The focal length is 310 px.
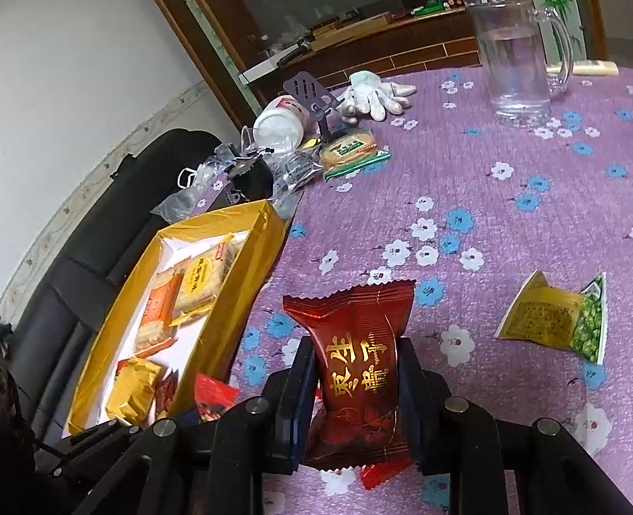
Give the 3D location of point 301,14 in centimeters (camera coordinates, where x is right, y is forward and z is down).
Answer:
(-10.8, 114.2, -112.8)

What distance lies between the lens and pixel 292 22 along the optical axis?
3.895ft

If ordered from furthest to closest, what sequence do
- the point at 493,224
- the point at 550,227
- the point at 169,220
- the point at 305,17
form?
1. the point at 305,17
2. the point at 169,220
3. the point at 493,224
4. the point at 550,227

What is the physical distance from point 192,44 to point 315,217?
5.209 feet

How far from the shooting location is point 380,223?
278mm

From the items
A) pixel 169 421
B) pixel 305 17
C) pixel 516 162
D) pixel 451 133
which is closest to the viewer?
pixel 169 421

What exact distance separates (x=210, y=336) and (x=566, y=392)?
24.6 centimetres

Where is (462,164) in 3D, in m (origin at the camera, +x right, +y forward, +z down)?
(0.147, 0.286, -0.097)

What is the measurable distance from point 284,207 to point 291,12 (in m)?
1.34

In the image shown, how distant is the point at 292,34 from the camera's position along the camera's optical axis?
1.23 m

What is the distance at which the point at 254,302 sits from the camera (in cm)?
27.0

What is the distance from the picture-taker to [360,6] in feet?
3.32

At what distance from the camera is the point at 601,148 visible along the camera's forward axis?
0.20 metres

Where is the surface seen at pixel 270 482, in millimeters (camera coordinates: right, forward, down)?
(-34, 163, 143)

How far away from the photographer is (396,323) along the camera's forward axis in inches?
4.23

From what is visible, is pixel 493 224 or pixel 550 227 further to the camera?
pixel 493 224

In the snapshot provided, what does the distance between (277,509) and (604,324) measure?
22.2 cm

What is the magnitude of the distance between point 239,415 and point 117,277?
1.26m

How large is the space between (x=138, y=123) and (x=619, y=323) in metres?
1.84

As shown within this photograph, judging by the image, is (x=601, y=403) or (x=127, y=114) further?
(x=127, y=114)

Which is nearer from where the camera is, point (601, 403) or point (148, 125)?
point (601, 403)

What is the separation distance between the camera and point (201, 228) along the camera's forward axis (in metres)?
0.39

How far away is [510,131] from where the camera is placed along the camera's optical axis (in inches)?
11.34
